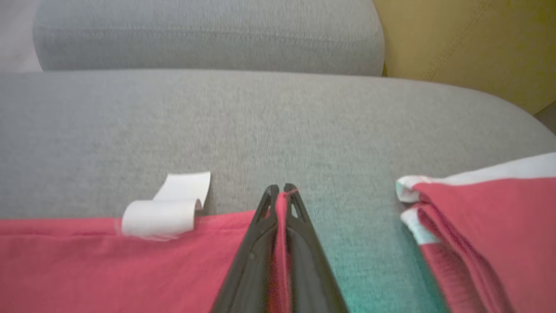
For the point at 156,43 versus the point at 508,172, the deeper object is the point at 156,43.
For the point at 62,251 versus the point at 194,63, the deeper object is the point at 194,63.
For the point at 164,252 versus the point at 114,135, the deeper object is the point at 114,135.
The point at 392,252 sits 11.8 cm from the camera.
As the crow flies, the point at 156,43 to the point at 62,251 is 28.8 cm.
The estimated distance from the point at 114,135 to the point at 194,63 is 20.0 cm.
